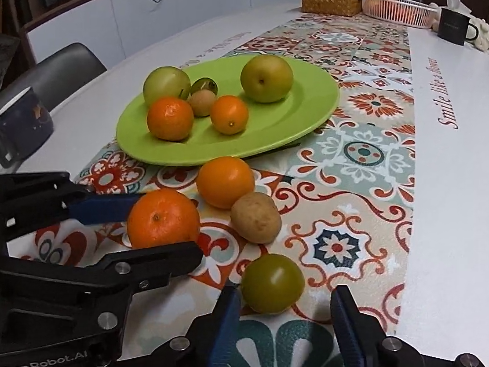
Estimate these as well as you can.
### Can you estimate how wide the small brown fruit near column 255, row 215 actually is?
0.024 metres

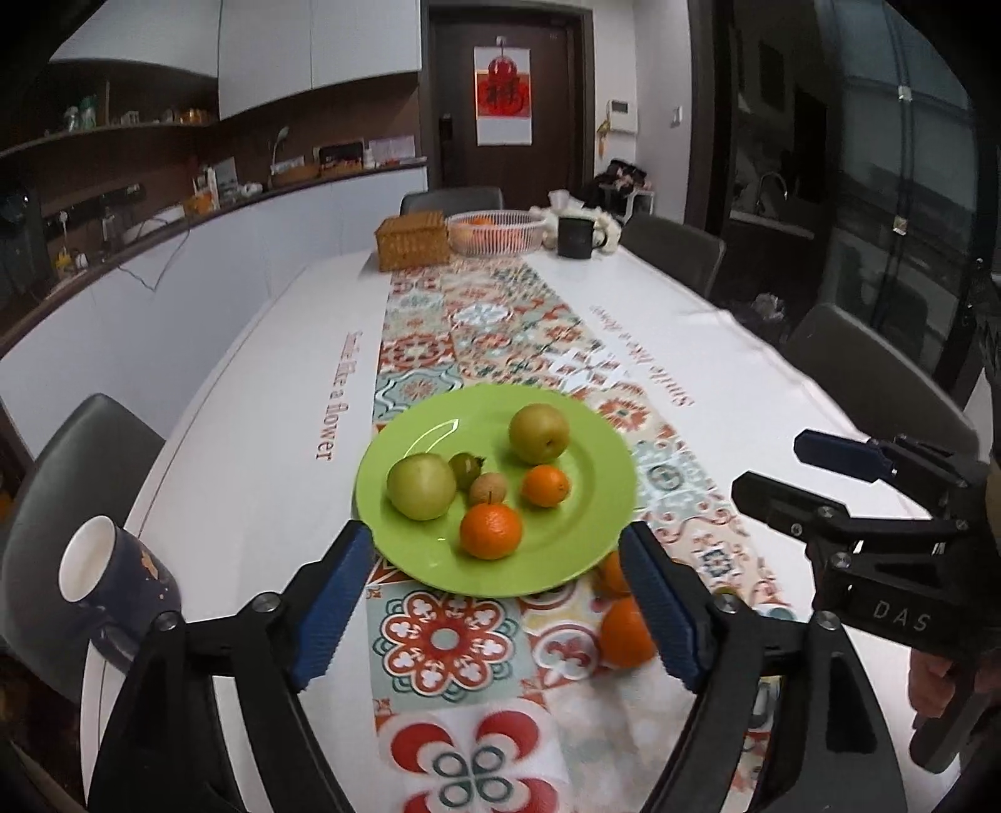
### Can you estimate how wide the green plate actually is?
0.212 metres

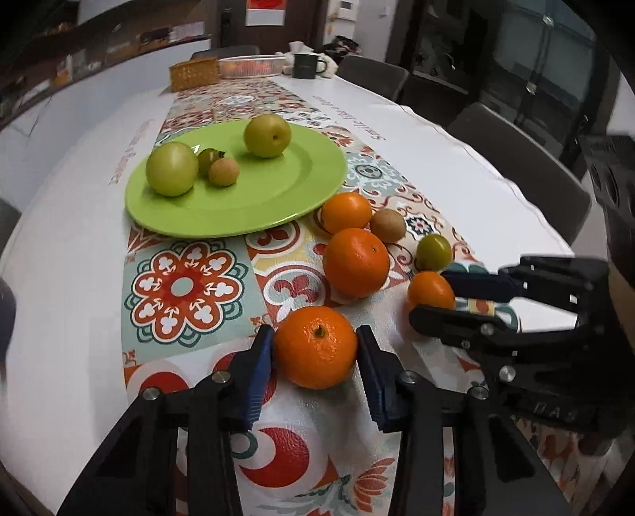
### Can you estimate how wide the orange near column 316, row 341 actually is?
0.037 metres

